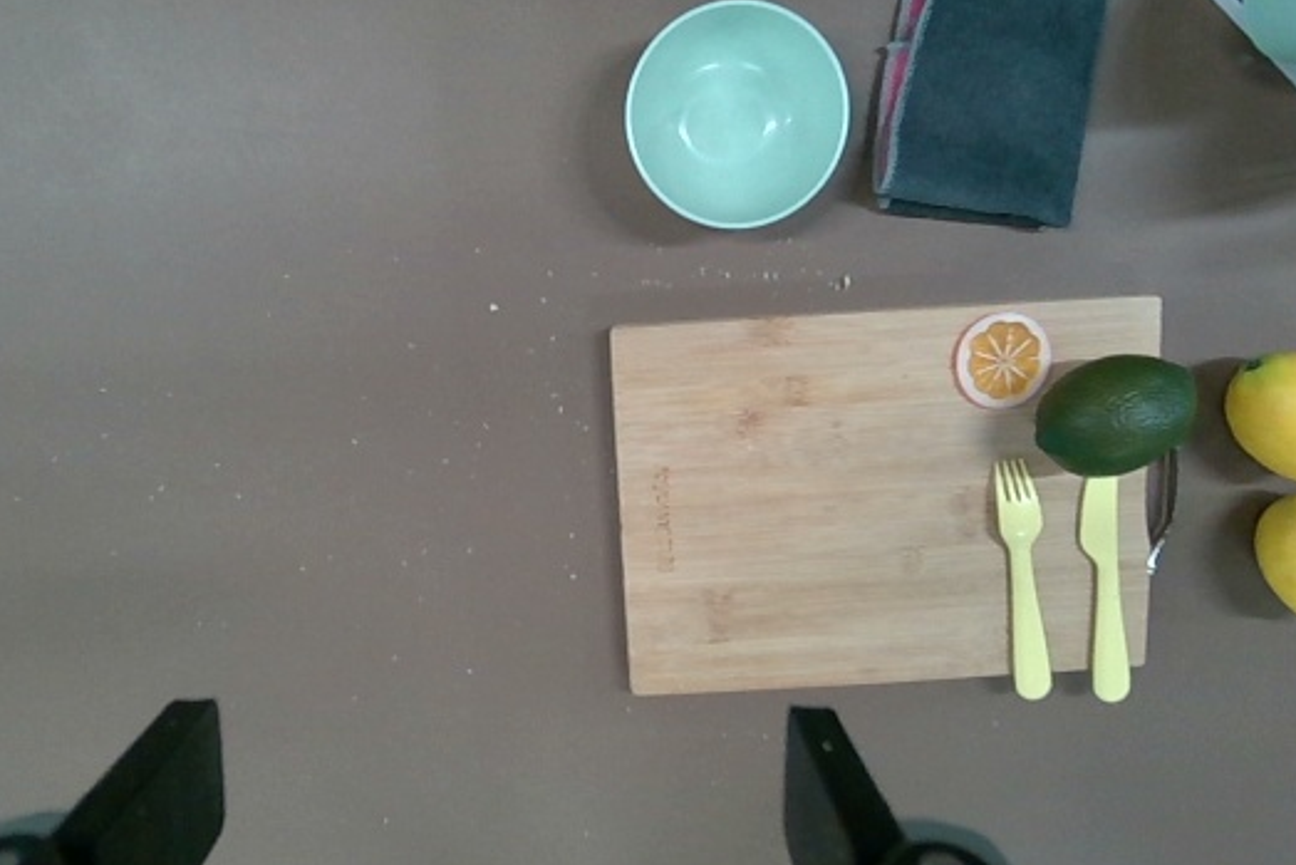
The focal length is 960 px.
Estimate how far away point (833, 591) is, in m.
0.599
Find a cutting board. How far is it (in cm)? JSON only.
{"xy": [809, 539], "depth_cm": 59.3}
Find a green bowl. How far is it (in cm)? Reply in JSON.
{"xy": [737, 102], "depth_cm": 55.1}
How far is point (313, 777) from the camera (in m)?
0.644
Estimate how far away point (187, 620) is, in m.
0.626
